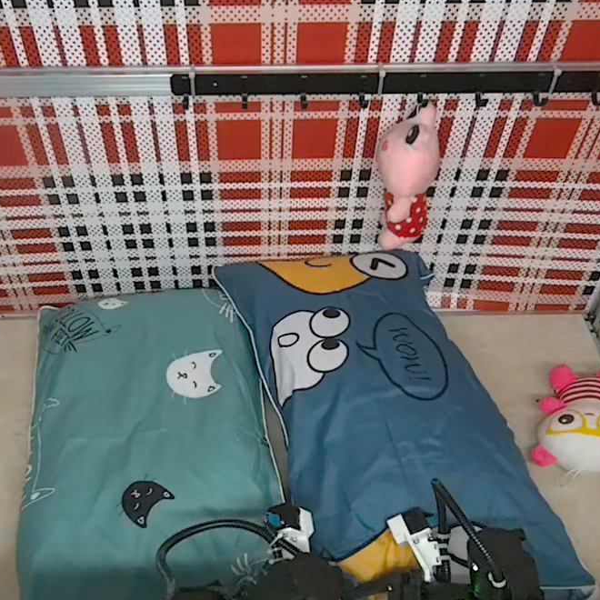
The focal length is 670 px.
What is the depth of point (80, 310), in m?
1.147
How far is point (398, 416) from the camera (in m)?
0.919
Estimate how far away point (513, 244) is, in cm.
117.9
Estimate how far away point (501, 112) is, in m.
0.979
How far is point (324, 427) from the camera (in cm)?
92.0
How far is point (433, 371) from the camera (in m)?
0.962
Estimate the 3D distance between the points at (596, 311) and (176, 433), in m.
0.823
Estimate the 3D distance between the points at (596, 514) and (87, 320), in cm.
84.9
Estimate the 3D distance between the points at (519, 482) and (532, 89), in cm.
53.2
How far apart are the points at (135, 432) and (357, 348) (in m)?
0.348
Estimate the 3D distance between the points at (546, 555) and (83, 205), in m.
0.878
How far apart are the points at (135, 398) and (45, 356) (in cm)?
19.3
